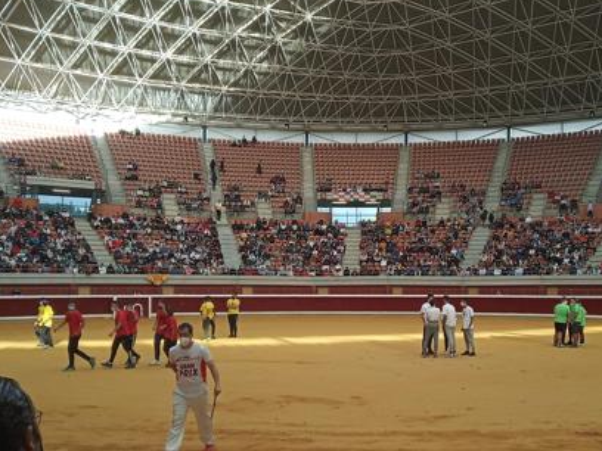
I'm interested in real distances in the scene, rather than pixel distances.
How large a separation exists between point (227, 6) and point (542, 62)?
66.7 ft

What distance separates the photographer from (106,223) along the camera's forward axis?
4275 centimetres

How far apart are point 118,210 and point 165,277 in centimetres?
834

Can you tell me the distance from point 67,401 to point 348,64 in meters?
37.9

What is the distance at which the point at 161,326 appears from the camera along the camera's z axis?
16.2 m

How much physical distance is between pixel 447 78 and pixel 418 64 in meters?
2.57

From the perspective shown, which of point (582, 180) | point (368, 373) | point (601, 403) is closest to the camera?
point (601, 403)

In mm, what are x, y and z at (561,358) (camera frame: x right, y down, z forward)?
(6753, 3467, 16759)

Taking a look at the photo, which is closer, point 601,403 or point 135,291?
point 601,403

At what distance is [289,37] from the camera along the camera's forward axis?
4275cm

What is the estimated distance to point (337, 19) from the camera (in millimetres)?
40550

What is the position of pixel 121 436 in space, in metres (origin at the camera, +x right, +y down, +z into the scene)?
(-2.38, 2.83, 9.14)

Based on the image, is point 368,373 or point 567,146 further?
point 567,146

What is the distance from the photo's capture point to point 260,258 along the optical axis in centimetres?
4219

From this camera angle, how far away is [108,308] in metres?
36.6

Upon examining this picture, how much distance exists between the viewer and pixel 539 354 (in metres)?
17.9

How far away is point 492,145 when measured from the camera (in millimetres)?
49805

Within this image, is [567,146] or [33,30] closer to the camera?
[33,30]

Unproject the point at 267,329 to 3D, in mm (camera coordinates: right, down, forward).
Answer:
(-1357, 4329, 27951)

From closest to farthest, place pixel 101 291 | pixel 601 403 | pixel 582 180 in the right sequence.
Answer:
pixel 601 403, pixel 101 291, pixel 582 180

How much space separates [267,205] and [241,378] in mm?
34342

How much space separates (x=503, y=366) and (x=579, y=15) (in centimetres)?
2814

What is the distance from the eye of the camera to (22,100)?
1766 inches
